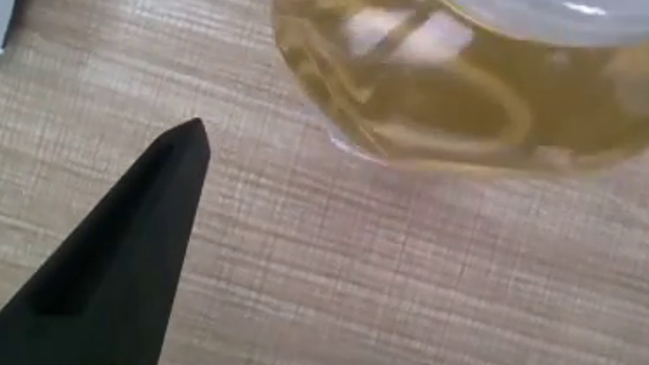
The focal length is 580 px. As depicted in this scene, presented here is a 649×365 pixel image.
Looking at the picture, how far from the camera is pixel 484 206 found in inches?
8.14

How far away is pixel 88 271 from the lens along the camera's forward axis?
0.277 ft

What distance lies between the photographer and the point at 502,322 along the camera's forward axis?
207 mm

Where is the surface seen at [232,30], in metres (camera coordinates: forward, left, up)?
(0.213, 0.033, 0.056)

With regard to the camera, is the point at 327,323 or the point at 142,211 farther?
the point at 327,323

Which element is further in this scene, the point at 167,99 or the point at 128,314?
the point at 167,99

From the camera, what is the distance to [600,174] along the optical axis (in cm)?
20.4

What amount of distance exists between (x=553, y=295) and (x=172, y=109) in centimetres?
15.5

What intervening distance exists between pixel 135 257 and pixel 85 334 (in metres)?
0.017

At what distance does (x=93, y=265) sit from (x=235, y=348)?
13.6cm

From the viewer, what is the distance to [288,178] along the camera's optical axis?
0.212m

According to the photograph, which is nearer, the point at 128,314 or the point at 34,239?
the point at 128,314

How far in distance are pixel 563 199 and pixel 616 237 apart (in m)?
0.025

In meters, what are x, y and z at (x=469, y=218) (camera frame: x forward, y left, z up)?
(0.207, -0.054, -0.013)

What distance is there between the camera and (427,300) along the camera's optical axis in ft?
0.684

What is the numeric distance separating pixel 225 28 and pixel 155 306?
0.139 m

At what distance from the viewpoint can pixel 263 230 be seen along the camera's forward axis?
0.212 m

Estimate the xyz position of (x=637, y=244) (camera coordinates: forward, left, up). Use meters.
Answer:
(0.204, -0.117, -0.023)

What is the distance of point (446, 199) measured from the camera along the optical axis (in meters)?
0.208

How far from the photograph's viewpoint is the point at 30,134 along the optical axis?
217 millimetres

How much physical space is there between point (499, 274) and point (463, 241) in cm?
1.8
